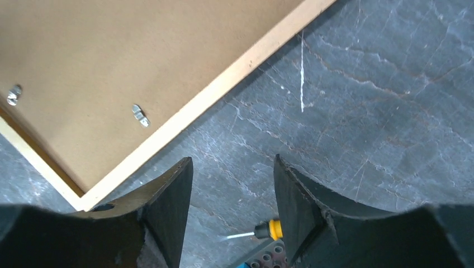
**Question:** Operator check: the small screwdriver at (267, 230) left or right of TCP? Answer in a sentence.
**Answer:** Measured against the claw, the small screwdriver at (267, 230) lies right.

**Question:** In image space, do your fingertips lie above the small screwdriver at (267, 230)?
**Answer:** Yes.

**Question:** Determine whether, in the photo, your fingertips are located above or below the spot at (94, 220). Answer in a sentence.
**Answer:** The fingertips appear above the spot at (94, 220) in the photo.

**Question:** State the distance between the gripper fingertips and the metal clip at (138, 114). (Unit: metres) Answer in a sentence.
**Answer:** The distance from the fingertips to the metal clip at (138, 114) is 0.122 m.

